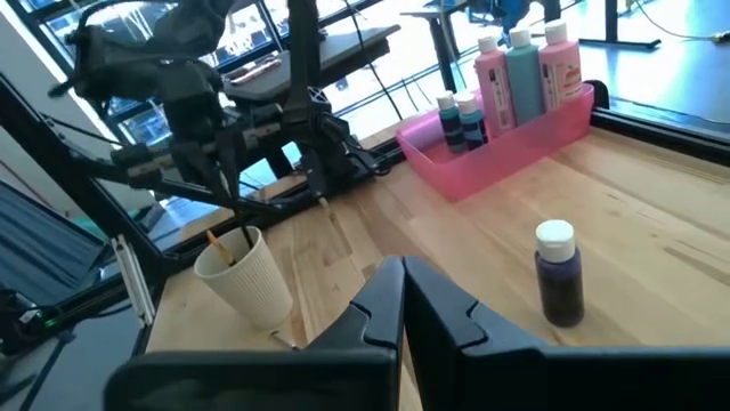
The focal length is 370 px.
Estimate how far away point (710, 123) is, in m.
1.69
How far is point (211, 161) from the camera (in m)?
0.42
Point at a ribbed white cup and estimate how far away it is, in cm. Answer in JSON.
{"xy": [249, 285], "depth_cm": 40.6}
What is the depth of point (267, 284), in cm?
42.4
